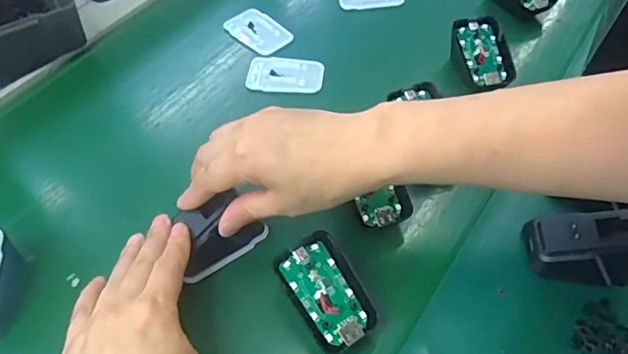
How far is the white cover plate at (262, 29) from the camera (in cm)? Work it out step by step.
Opposite edges: (236, 15), (281, 48)
Physical size ≈ 5.8 cm
Size in pixels = √((281 - 236)² + (48 - 15)²) = 56 px
Focal length ≈ 500 px
Distance = focal length · physical size / size in pixels = 500 · 5.8 / 56 = 51.8 cm
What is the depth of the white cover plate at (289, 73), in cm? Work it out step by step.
Opposite edges: (248, 72), (323, 80)
Physical size ≈ 7.0 cm
Size in pixels = √((323 - 248)² + (80 - 72)²) = 75 px
Distance = focal length · physical size / size in pixels = 500 · 7.0 / 75 = 46.7 cm
